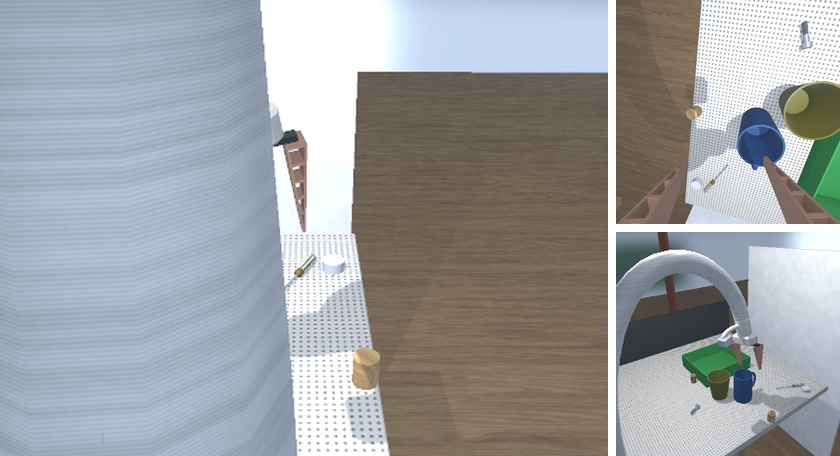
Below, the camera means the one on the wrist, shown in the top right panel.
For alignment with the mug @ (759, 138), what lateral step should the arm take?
8.0cm right
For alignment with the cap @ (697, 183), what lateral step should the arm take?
8.7cm left
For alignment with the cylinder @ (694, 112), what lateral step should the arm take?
7.4cm left
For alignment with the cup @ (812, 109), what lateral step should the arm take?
17.7cm right
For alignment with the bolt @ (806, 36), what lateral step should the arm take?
15.1cm right
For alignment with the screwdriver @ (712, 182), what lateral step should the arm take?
3.9cm left
